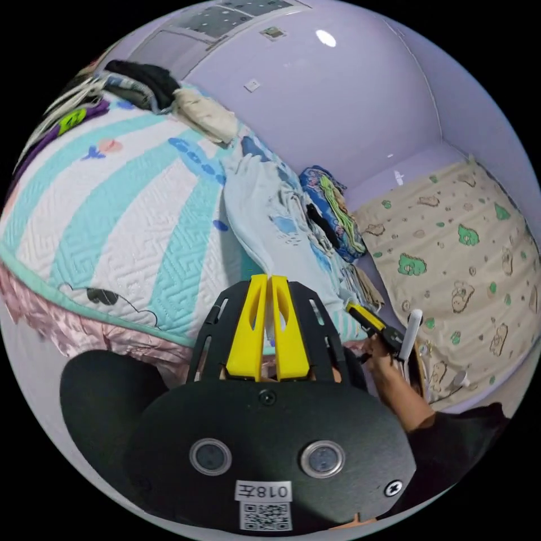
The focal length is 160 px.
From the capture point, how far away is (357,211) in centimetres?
165.5

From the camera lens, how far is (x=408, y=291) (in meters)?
1.059

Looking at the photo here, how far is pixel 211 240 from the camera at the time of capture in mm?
298

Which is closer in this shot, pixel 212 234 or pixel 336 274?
pixel 212 234

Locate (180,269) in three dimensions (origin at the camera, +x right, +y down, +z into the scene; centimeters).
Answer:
(-14.4, -0.9, 22.3)

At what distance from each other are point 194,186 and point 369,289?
1.270 meters

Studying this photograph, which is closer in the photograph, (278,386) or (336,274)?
(278,386)

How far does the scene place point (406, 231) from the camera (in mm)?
1171

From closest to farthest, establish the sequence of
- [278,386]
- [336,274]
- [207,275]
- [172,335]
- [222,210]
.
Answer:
1. [278,386]
2. [172,335]
3. [207,275]
4. [222,210]
5. [336,274]

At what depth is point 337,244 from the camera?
1.033 m

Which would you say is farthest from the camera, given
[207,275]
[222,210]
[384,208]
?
[384,208]

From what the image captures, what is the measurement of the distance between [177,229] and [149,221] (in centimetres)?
5.3

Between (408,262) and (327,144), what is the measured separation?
1.509m

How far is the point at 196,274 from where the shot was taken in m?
0.246

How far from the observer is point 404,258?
113.6 centimetres

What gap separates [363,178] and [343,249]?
49.05 inches

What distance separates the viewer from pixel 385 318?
3.832ft

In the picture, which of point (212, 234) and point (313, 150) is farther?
point (313, 150)

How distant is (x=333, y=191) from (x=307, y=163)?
1.567ft

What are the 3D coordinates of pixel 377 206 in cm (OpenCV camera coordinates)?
(120.9, -78.2, 147.5)

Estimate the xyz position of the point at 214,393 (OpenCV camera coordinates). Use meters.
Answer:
(-0.021, 0.044, 0.047)

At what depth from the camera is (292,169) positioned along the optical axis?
1612 millimetres

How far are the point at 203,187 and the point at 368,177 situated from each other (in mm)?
2271
